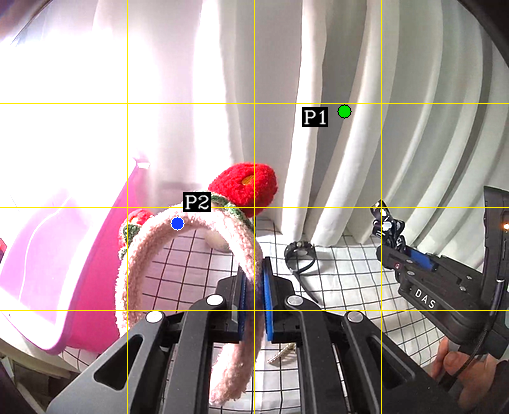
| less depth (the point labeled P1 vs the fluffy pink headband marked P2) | the fluffy pink headband marked P2 |
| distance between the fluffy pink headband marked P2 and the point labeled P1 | 12.1 inches |
